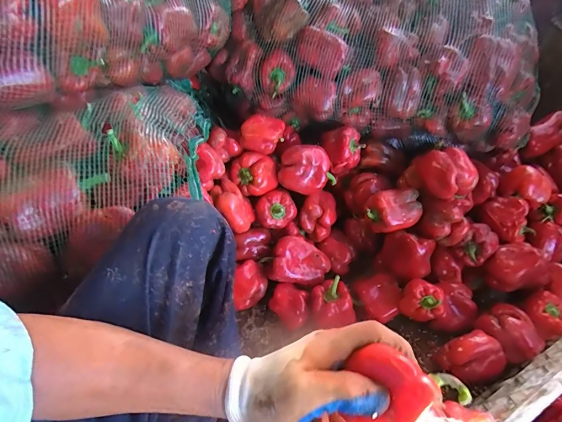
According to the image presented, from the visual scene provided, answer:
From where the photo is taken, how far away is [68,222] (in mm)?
490

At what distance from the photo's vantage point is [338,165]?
0.771 metres

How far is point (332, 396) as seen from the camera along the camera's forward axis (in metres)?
0.253

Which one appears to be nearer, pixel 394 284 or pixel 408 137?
pixel 394 284

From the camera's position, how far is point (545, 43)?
1081 millimetres

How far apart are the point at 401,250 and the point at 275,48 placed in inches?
21.32

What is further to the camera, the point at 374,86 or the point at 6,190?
the point at 374,86

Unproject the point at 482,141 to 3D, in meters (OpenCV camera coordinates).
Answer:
(0.465, -0.161, 0.796)

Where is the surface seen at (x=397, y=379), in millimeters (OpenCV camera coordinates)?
(86, 125, 255)

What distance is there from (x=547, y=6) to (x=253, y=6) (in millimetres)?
875

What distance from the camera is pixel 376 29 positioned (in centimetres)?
78.5

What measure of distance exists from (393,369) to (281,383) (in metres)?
0.086

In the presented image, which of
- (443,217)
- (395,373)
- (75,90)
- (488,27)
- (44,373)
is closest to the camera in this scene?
(395,373)

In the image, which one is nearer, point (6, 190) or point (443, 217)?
point (6, 190)

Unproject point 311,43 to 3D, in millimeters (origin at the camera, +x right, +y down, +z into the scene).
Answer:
(68, -375, 776)

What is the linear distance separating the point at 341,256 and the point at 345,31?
1.680 ft

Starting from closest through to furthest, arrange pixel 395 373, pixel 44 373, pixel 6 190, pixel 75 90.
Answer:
pixel 395 373 → pixel 44 373 → pixel 6 190 → pixel 75 90

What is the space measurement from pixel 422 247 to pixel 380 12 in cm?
56.9

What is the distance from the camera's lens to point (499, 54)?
727mm

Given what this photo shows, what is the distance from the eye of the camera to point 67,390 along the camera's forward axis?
29.5 cm

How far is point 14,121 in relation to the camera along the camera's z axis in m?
0.568

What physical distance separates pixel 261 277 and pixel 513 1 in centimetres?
86.6

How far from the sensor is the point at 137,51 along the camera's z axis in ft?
2.232
